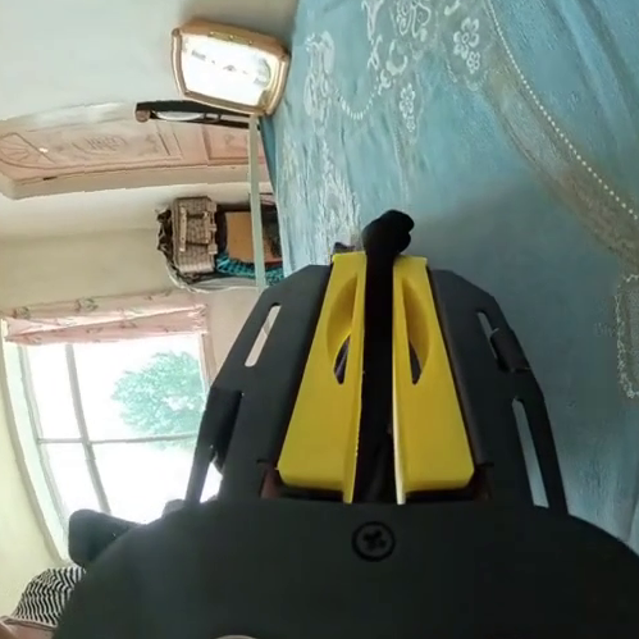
Input: For the spot at pixel (596, 428) and the spot at pixel (123, 397), whose distance to the camera is larger?
Output: The spot at pixel (123, 397).
Input: Distance between the spot at pixel (612, 26) and the spot at pixel (123, 397) please
Roughly is fine. Say it as you would aloud.
Output: Three hundred ninety-five centimetres.
Input: Find the distance between the spot at pixel (419, 534) and the camera. Roughly is fine. Say it as you would aloud.
Output: Five centimetres.
Input: Which is nearer to the camera, would you say: the spot at pixel (388, 129) or the spot at pixel (552, 246)?
Output: The spot at pixel (552, 246).
